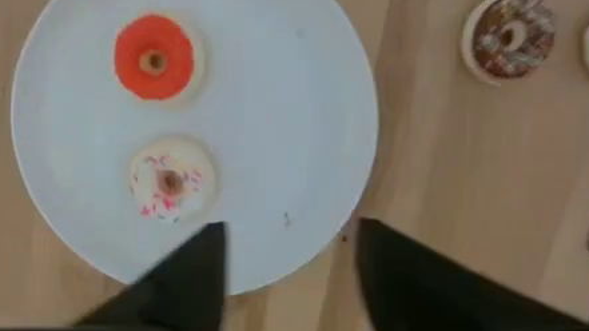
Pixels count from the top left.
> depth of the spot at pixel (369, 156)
0.255 m.
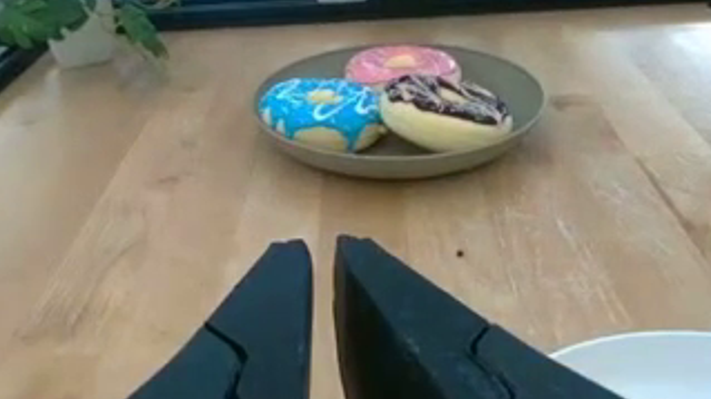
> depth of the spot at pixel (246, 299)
0.083 m.
